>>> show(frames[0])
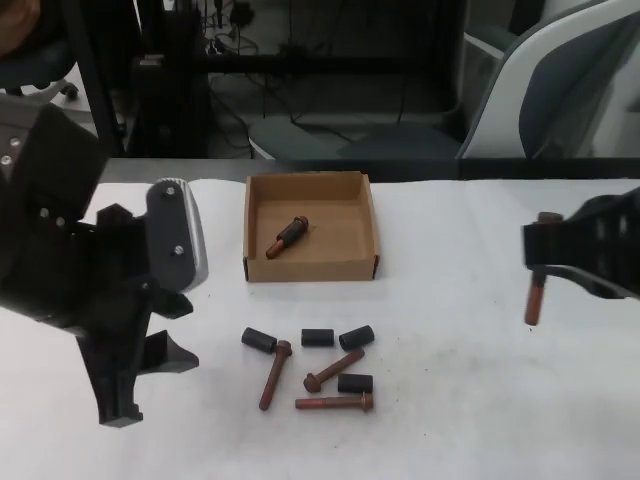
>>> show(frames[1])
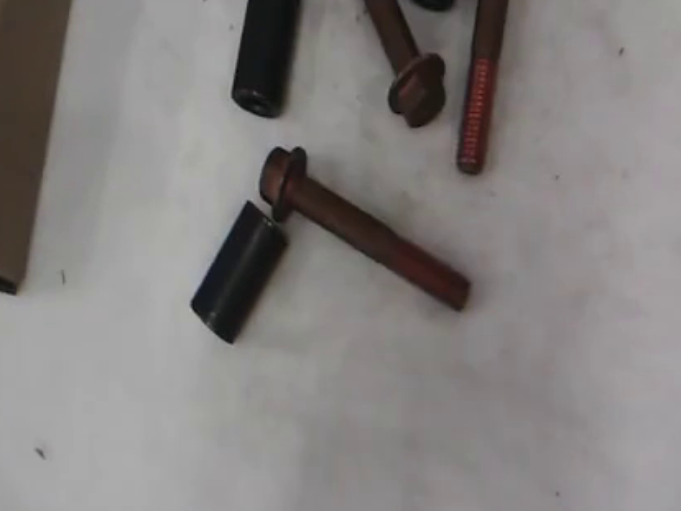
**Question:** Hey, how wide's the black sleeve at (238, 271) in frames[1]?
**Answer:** 1.7 centimetres

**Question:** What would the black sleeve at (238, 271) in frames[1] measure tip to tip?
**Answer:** 3.5 centimetres

